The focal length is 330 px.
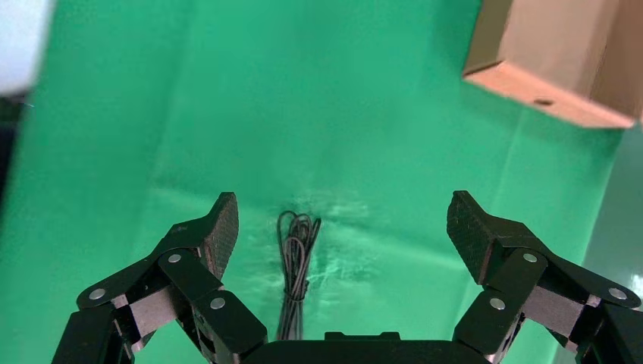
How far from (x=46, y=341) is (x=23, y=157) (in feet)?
0.485

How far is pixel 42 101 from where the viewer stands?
0.820 ft

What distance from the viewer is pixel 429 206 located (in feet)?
1.101

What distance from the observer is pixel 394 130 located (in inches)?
12.60

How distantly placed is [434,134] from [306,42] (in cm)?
15.2

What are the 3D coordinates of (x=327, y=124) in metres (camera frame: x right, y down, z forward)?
(0.003, -0.056, 0.304)

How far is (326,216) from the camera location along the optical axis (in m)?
0.311

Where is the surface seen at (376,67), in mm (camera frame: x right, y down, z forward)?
(50, -112, 311)

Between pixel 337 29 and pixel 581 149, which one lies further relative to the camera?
pixel 581 149

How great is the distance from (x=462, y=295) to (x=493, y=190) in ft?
0.384

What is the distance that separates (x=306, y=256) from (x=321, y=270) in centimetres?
2.1

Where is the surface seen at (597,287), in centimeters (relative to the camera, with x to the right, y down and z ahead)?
(7.7, 2.9, 9.2)

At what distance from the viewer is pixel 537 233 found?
36.9cm

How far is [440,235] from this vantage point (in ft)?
1.119

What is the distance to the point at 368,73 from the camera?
309mm

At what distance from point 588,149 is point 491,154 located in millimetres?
133

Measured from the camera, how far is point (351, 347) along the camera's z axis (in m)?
0.068

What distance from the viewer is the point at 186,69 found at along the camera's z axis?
0.892 feet

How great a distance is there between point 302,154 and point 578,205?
33.0 cm

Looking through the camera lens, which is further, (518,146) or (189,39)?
(518,146)
